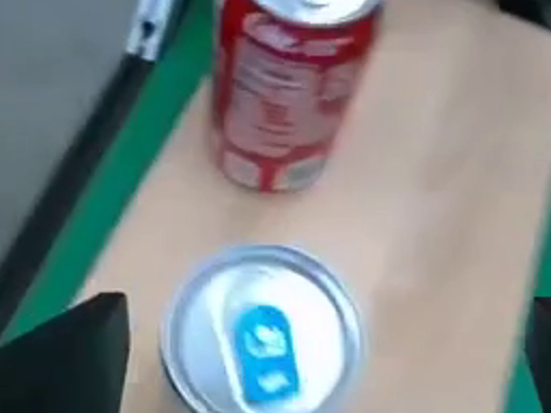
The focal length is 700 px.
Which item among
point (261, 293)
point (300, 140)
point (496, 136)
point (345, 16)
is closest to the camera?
point (261, 293)

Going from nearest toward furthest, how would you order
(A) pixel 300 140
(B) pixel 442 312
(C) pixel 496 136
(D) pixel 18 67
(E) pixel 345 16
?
(E) pixel 345 16, (A) pixel 300 140, (B) pixel 442 312, (C) pixel 496 136, (D) pixel 18 67

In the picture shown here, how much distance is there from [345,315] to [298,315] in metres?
0.014

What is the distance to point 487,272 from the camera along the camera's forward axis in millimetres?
342

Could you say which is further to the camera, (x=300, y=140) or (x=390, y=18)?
(x=390, y=18)

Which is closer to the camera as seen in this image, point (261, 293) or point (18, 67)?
point (261, 293)

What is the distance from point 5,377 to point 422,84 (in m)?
0.347

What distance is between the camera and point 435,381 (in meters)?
0.312

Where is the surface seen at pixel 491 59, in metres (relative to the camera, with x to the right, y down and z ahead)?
(0.126, -0.086, 0.409)

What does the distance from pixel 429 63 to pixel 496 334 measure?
15.9 cm

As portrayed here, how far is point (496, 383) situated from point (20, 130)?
1.101 meters

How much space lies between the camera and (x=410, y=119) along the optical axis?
0.378m

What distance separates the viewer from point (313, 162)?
31.8 centimetres

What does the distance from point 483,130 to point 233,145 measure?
6.02 inches

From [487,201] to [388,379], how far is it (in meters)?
0.111

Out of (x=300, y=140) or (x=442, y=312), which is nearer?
(x=300, y=140)

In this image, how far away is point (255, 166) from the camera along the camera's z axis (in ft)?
1.027

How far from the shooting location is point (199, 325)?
180 millimetres

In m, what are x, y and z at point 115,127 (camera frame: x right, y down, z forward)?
(-0.091, -0.044, 0.394)

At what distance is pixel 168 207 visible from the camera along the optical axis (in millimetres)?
333

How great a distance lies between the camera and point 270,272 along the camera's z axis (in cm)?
18.5

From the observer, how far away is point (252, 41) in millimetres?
249

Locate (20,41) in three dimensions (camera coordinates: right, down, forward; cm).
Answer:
(-49.3, -31.7, 134.0)
